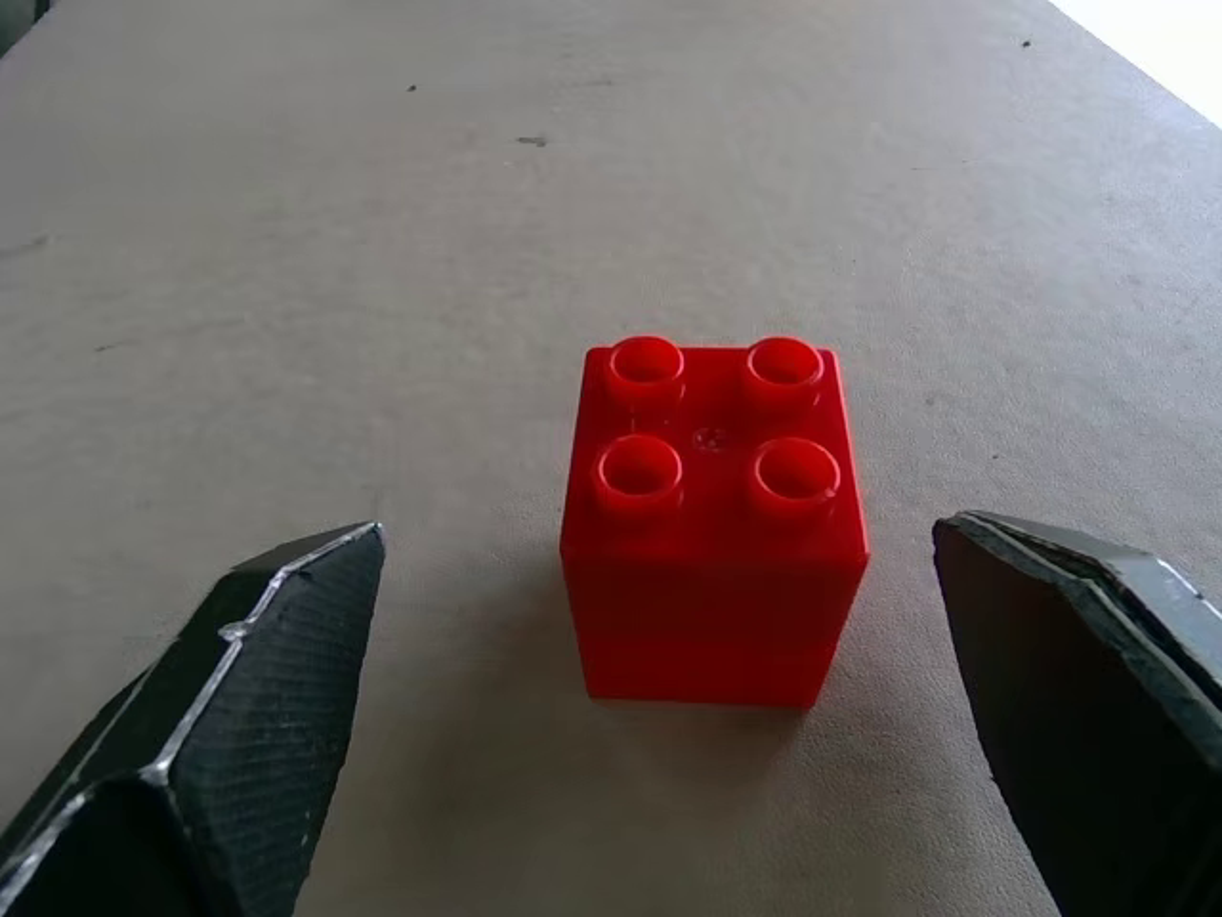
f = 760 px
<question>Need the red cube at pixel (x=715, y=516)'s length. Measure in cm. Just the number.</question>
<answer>4.6</answer>
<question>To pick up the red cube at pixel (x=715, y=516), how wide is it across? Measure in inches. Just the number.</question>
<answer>1.2</answer>
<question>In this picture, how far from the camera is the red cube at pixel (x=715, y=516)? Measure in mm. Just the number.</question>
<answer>81</answer>
